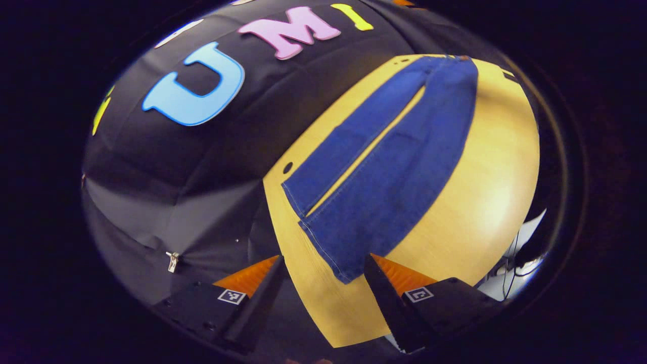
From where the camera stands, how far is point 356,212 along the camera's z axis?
0.284 m

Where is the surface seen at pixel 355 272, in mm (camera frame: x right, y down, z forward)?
(52, 156, 218)

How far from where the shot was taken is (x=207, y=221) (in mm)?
477

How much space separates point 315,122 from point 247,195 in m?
0.450

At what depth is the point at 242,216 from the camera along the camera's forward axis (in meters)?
0.603

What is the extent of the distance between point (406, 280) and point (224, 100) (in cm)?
58.5

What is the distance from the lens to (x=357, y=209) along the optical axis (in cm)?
28.6

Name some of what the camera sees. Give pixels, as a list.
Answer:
- dark blue denim jeans [389, 167]
- yellow wooden tabletop [485, 202]

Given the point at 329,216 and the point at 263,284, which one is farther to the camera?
the point at 329,216

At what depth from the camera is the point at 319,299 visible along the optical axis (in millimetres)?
224

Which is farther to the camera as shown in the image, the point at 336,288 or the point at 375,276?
the point at 336,288

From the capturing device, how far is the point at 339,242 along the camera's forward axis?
0.271m

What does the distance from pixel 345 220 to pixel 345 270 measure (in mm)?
105

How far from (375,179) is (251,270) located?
26.2cm

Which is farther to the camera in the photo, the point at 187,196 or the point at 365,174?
the point at 187,196

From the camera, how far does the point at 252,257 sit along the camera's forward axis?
0.548m

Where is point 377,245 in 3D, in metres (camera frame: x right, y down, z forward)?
(0.084, 0.105, 0.221)

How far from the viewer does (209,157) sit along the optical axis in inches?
17.78
